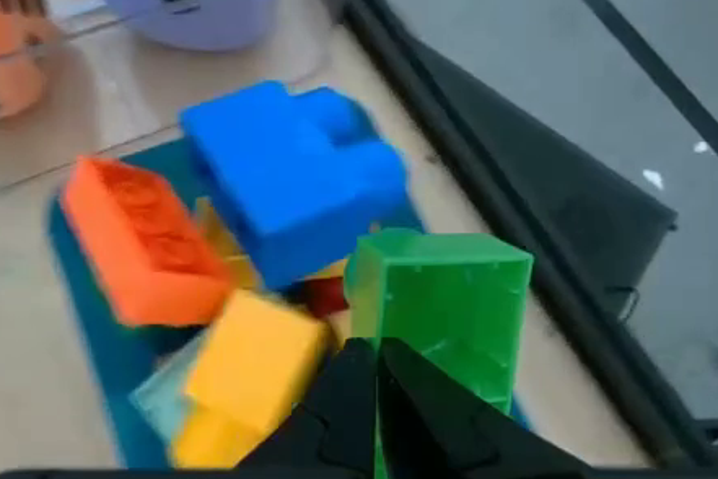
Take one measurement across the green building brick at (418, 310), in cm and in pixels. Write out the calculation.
Actual size ≈ 3.7 cm
Edges: (349, 300), (520, 327)
Apparent size = √((520 - 349)² + (327 - 300)²) = 173 px
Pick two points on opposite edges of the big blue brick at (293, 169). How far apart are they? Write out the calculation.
Actual size ≈ 6.4 cm
Edges: (217, 208), (374, 129)
Apparent size = √((374 - 217)² + (208 - 129)²) = 176 px
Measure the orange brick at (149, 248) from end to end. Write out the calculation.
Actual size ≈ 6.2 cm
Edges: (105, 160), (187, 325)
Apparent size = √((187 - 105)² + (325 - 160)²) = 184 px
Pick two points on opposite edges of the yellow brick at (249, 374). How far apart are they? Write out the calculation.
Actual size ≈ 3.7 cm
Edges: (228, 416), (283, 307)
Apparent size = √((283 - 228)² + (416 - 307)²) = 122 px
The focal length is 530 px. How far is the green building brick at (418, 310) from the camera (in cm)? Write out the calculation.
Distance from the camera = focal length · actual size / apparent size = 530 · 3.7 / 173 = 11.3 cm
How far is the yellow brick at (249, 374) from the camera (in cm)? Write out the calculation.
Distance from the camera = focal length · actual size / apparent size = 530 · 3.7 / 122 = 16.1 cm
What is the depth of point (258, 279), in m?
0.18
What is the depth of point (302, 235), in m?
0.16
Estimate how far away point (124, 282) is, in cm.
16.4
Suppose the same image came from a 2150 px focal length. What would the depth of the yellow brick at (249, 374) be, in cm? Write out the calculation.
Distance from the camera = focal length · actual size / apparent size = 2150 · 3.7 / 122 = 65.2 cm
